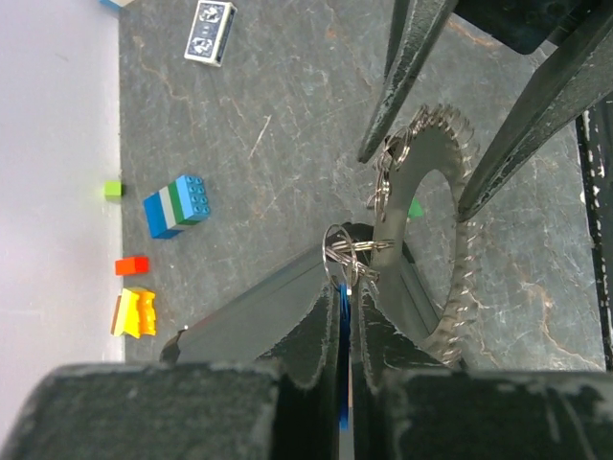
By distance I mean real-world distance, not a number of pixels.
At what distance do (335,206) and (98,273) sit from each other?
0.460 m

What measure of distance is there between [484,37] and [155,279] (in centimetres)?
58.6

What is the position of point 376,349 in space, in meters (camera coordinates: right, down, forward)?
(0.014, 0.024, 0.081)

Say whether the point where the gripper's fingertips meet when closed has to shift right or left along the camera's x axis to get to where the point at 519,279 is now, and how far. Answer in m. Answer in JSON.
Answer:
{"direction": "right", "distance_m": 0.201}

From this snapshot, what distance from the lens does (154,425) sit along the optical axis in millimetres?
32

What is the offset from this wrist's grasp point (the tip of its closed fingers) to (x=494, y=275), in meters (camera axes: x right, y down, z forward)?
(0.181, 0.028, 0.262)

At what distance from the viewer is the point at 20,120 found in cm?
67.4

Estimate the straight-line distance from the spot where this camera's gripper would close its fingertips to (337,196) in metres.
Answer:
0.376

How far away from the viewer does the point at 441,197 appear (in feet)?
1.468

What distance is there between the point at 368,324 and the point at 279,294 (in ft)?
1.144

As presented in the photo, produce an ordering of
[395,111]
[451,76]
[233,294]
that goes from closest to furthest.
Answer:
1. [395,111]
2. [451,76]
3. [233,294]

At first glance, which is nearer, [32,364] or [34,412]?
[34,412]

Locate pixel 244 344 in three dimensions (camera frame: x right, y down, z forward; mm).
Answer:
(-66, 125, 460)

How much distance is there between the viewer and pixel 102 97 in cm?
78.2

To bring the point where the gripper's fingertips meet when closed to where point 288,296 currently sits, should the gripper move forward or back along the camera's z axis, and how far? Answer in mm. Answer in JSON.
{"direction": "forward", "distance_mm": 283}

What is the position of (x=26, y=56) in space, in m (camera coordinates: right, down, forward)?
(-0.431, -0.270, 0.690)

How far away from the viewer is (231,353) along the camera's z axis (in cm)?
46.9

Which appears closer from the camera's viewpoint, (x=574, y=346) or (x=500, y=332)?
(x=574, y=346)

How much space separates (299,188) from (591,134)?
0.338 metres

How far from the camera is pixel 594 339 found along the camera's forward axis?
1.177ft

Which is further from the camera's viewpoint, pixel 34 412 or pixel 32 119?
pixel 32 119

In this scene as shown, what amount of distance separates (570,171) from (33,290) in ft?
2.415

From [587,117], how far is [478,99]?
0.109 m

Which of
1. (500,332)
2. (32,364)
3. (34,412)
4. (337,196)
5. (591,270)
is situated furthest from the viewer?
(32,364)

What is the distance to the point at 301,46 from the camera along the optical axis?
563 mm

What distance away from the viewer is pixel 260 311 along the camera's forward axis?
45.1cm

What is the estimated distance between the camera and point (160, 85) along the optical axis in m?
0.718
